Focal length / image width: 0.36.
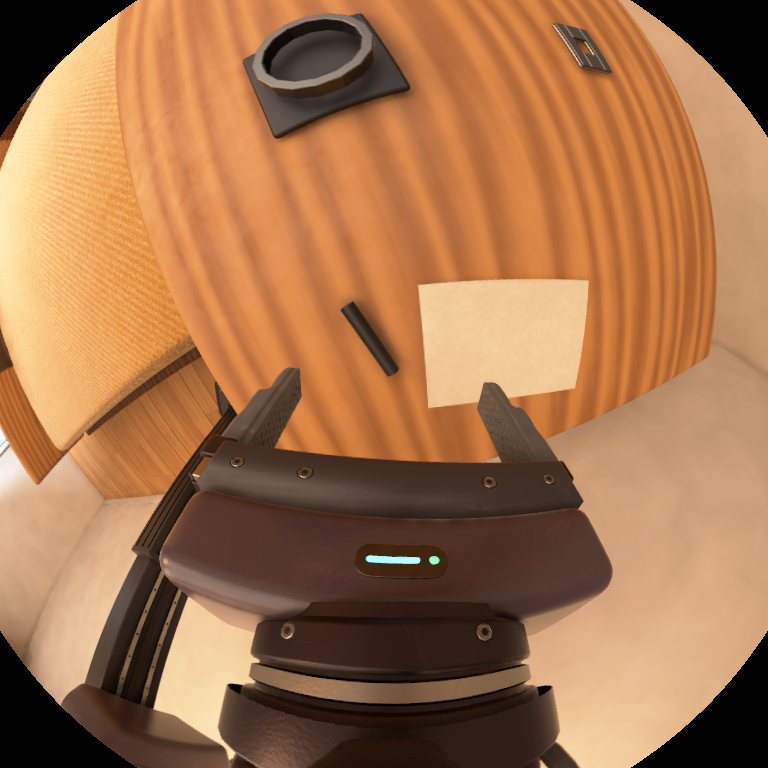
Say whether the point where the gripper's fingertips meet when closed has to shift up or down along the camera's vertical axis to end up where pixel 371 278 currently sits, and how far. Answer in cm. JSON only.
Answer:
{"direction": "up", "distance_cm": 10.4}

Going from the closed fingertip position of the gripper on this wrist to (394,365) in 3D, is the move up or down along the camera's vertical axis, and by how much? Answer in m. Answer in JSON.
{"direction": "up", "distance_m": 0.022}

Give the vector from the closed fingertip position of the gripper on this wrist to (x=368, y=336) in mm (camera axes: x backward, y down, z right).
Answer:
(-99, -49, -20)

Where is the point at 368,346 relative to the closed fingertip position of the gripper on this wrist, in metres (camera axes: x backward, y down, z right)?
(-0.105, -0.040, -0.020)

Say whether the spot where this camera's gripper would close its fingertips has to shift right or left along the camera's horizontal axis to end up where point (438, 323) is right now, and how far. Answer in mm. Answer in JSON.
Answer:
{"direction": "right", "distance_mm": 50}

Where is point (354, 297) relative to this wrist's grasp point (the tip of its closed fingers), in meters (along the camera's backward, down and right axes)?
(-0.095, -0.088, -0.033)

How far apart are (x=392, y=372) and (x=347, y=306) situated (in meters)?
0.081

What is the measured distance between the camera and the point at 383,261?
0.795 ft

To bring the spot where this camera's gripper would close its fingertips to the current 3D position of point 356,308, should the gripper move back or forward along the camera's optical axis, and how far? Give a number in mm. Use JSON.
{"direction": "forward", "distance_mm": 90}

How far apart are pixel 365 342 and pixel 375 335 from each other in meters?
0.012

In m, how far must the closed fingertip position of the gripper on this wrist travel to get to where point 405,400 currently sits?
0.152

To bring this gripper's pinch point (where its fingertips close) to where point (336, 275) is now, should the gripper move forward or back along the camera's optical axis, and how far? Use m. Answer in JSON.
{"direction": "forward", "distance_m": 0.085}

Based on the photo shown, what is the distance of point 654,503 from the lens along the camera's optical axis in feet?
1.799

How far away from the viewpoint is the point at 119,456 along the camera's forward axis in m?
1.578

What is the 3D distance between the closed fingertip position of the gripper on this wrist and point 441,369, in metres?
0.142

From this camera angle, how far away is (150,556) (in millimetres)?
353

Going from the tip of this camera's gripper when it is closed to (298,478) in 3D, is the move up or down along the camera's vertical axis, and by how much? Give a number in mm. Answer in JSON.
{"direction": "down", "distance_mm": 21}

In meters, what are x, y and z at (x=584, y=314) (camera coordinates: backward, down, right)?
(-0.254, -0.081, 0.234)

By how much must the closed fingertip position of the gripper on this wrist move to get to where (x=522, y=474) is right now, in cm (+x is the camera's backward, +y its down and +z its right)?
(9.2, 2.4, 3.7)
